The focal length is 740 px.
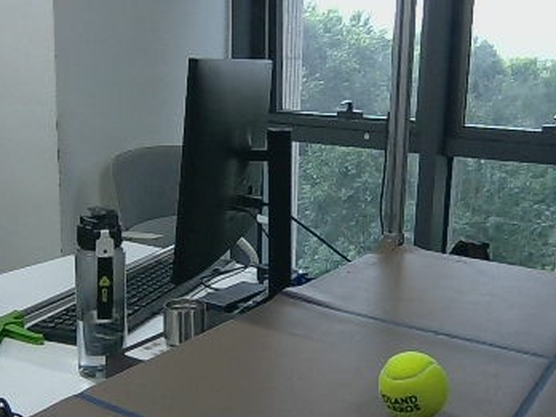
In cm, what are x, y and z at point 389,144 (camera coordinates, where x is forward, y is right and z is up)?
(137.9, 20.6, 11.9)

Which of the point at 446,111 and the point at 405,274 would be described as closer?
the point at 405,274

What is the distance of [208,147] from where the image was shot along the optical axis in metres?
1.079

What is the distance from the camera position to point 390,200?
4.603ft

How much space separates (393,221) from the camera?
140.8 centimetres

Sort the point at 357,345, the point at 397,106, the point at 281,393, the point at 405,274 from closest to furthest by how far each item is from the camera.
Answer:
the point at 281,393 < the point at 357,345 < the point at 405,274 < the point at 397,106

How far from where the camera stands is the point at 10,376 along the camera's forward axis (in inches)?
41.30

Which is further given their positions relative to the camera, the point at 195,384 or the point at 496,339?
the point at 496,339

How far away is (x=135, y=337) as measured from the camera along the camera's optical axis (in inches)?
46.97

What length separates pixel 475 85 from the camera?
2.763 metres

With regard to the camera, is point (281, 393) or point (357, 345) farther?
point (357, 345)

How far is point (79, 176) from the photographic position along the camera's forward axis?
95.49 inches

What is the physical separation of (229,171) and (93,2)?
1.447 meters

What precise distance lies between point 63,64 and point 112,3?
30.2 centimetres

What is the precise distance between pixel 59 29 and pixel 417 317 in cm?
168.3

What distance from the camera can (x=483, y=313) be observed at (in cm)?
105.3

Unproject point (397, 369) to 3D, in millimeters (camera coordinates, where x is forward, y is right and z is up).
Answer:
(728, 117, -159)

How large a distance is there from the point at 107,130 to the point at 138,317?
4.483 ft

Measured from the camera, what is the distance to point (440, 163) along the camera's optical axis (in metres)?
2.837

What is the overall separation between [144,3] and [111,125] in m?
0.451

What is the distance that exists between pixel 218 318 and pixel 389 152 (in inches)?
18.07

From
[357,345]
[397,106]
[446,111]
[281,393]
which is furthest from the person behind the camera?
[446,111]

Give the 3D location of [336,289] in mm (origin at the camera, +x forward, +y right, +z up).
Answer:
(1143, 90, -126)
